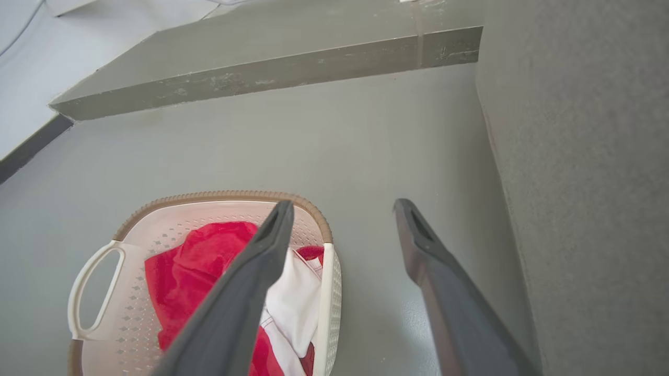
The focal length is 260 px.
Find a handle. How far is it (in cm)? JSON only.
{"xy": [80, 333], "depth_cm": 26.2}
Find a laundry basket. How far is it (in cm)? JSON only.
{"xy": [115, 349], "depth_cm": 28.8}
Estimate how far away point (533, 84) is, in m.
0.191
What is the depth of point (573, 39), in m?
0.146
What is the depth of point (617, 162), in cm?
12.0
